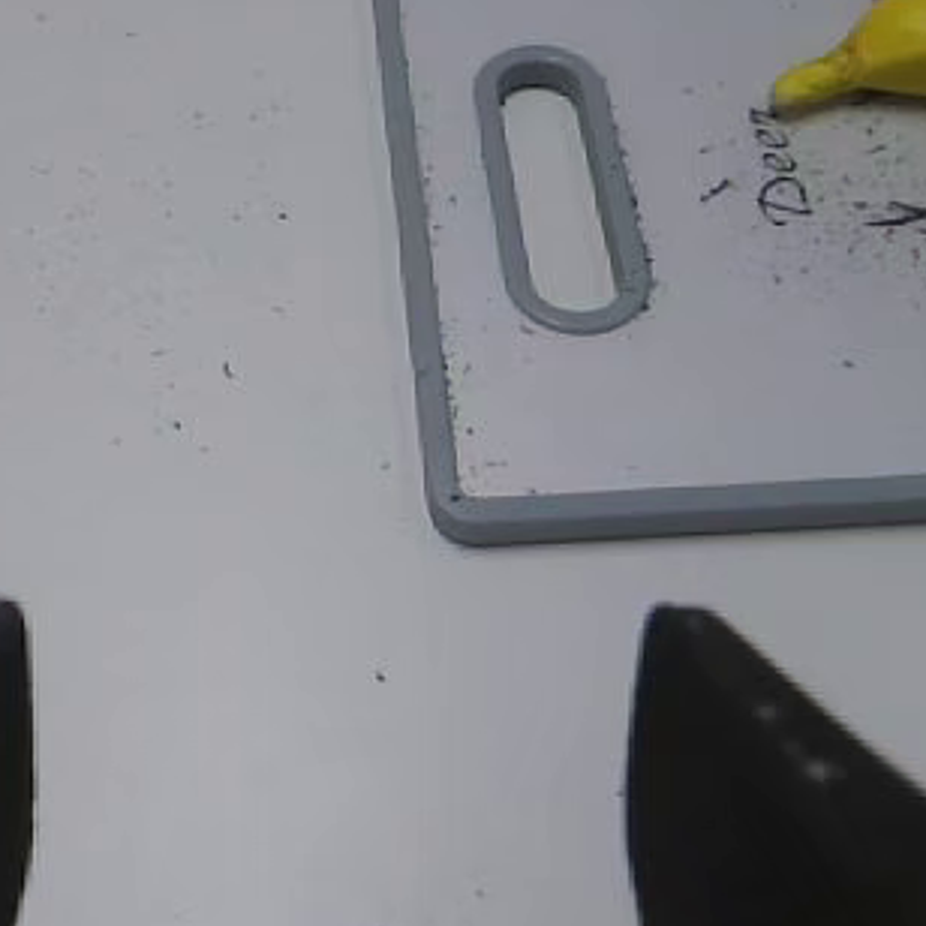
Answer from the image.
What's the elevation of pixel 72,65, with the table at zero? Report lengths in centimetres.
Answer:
0.0 centimeters
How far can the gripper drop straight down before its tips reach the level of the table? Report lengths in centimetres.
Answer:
21.8 centimeters
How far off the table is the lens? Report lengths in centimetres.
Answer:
33.3 centimeters
